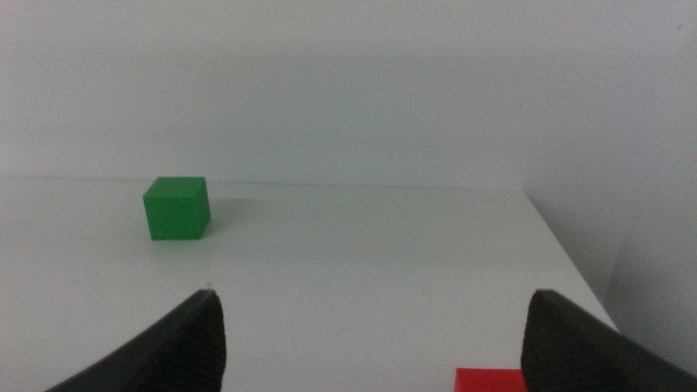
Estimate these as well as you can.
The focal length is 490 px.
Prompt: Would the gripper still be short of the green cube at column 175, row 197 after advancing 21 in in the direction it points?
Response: No.

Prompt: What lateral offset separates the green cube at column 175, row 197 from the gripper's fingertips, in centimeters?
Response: Left by 18.4 cm.

